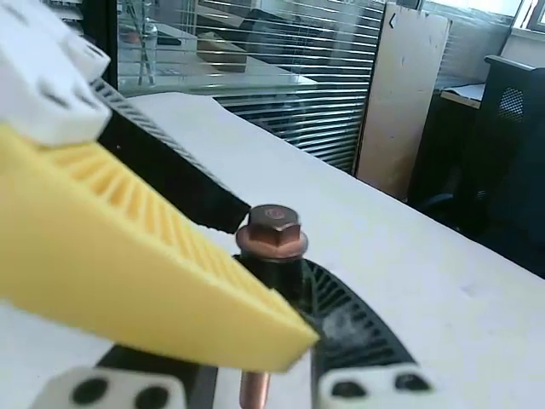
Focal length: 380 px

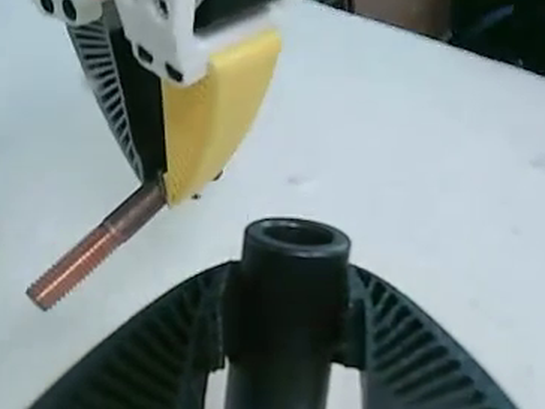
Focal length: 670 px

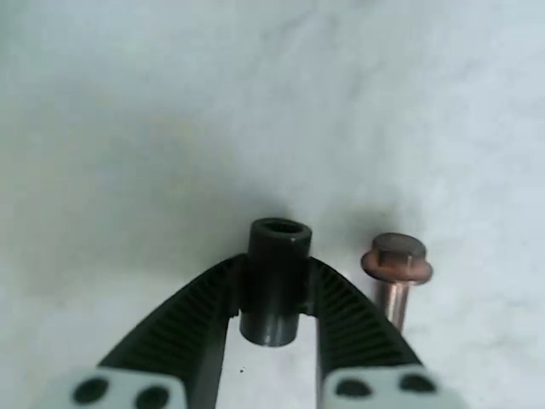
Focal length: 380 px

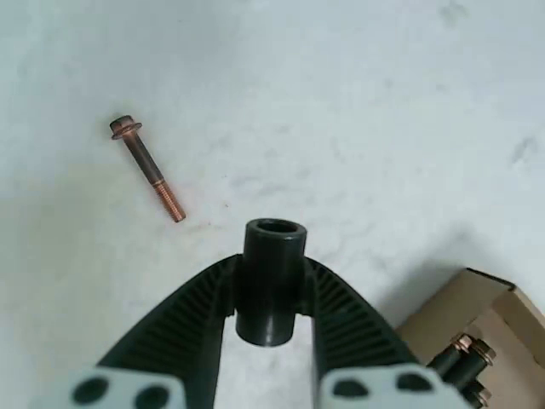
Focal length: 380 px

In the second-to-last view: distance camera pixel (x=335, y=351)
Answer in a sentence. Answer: Relative to the camera, pixel (x=335, y=351) sits at a depth of 87 millimetres.
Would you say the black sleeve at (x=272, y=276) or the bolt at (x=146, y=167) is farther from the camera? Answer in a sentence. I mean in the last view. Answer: Of the black sleeve at (x=272, y=276) and the bolt at (x=146, y=167), the more distant from the viewpoint is the bolt.
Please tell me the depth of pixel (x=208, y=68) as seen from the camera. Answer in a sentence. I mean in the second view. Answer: The distance between the lens and pixel (x=208, y=68) is 168 millimetres.
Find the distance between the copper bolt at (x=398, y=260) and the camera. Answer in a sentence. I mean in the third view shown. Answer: Relative to the camera, the copper bolt at (x=398, y=260) sits at a depth of 122 millimetres.
